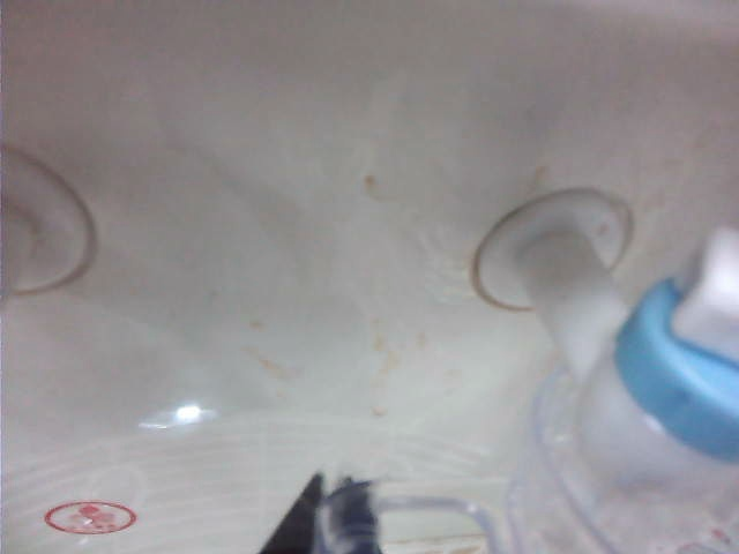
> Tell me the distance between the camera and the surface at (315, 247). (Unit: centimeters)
9.8
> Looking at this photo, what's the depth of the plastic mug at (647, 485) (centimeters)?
7.3
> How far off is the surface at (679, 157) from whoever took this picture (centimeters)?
9.6
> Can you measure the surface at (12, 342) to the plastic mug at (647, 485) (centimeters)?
11.5
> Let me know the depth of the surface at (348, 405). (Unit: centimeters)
13.9
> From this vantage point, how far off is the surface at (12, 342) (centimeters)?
10.4
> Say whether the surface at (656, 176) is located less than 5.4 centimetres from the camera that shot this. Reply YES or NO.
NO
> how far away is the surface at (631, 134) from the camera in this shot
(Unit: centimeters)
9.1
